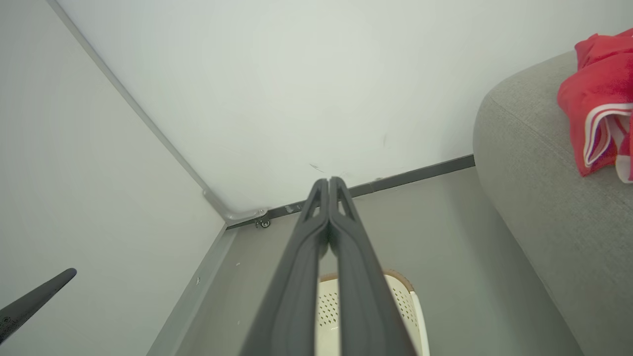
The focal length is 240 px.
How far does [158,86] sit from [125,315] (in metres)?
0.74

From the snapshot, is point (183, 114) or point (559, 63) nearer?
point (559, 63)

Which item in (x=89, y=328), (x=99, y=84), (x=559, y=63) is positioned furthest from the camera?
(x=99, y=84)

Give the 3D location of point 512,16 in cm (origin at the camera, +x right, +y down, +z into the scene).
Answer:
(45.5, -42.2, 54.6)

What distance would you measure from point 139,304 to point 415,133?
1.00m

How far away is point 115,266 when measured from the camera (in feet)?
2.29

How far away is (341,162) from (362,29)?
409 mm

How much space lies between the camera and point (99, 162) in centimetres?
73.6

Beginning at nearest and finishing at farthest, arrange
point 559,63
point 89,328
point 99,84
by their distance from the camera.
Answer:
point 559,63 < point 89,328 < point 99,84

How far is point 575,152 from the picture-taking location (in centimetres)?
26.1

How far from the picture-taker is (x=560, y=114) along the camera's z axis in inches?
12.53

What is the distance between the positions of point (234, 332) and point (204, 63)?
0.84 meters

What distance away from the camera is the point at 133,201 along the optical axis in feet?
2.62

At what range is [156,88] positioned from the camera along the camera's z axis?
0.84 metres

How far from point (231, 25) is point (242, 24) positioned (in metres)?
0.04

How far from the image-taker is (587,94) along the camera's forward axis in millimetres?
239

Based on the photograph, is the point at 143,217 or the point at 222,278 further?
the point at 222,278

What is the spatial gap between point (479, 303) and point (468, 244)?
0.16m

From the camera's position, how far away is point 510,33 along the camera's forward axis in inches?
22.33

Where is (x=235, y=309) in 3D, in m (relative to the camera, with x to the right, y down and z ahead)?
(-0.274, 0.378, 0.824)

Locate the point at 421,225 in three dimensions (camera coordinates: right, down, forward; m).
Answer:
(0.315, 0.084, 0.739)

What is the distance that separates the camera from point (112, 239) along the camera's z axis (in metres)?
0.71
